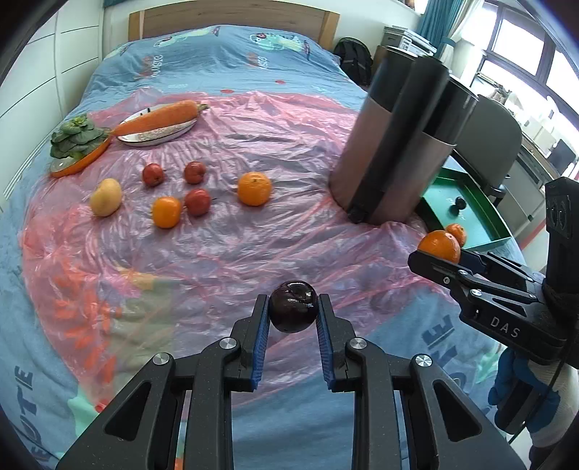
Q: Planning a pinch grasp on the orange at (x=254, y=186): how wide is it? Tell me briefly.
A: Just about 4.2cm.
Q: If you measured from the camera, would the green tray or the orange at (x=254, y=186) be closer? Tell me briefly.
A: Going with the orange.
